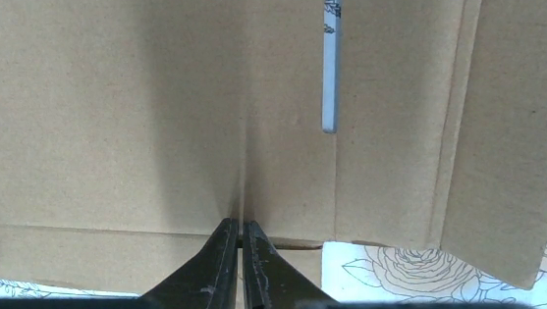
**Estimate depth: the spot at pixel [291, 196].
a. 7.1 cm b. 14.1 cm**
b. 14.1 cm

**What's the depth to the spot at pixel [401, 149]?
a. 21.8 cm b. 13.0 cm**
b. 13.0 cm

**Next, the distance between the spot at pixel [40, 184] and the spot at pixel [401, 149].
a. 4.2 cm b. 7.4 cm c. 22.1 cm d. 12.7 cm**
d. 12.7 cm

**The spot at pixel [210, 210] is how far from the camera?
a. 8.5 cm b. 14.8 cm**
b. 14.8 cm

